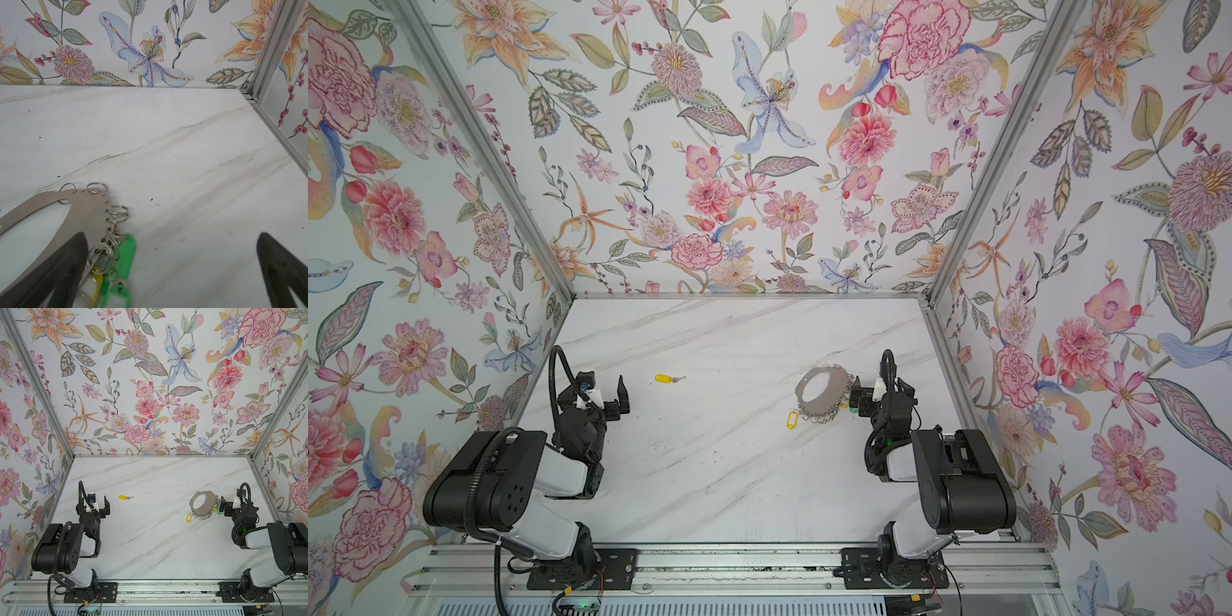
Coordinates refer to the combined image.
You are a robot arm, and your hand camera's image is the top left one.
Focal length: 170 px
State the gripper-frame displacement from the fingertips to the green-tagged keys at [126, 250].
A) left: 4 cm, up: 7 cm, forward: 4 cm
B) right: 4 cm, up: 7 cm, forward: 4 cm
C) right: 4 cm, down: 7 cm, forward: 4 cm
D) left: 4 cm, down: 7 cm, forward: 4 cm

D) left: 4 cm, down: 7 cm, forward: 4 cm

